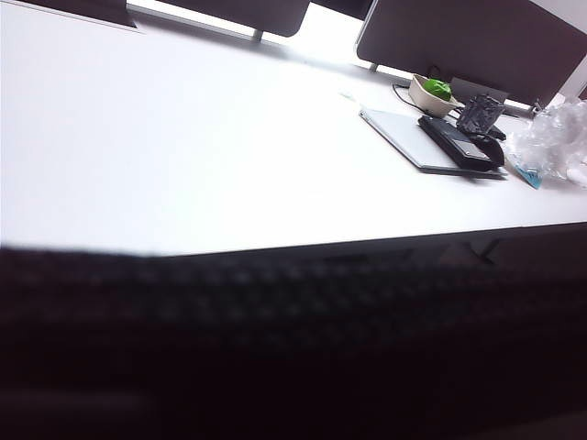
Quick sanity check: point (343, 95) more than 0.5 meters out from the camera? yes
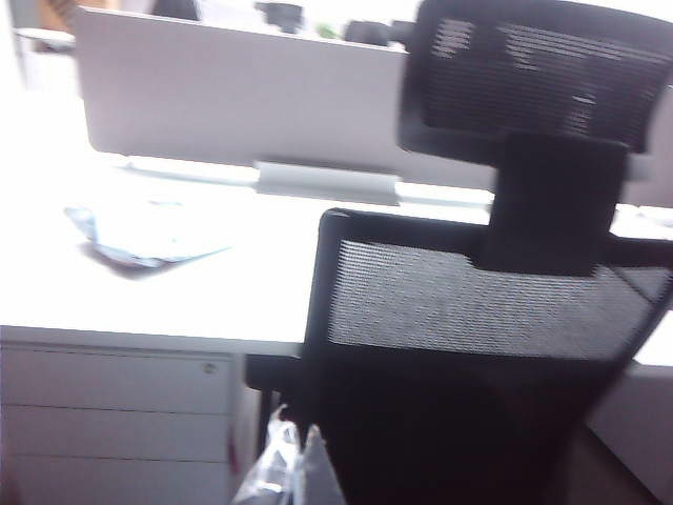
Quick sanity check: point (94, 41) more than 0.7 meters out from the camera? yes
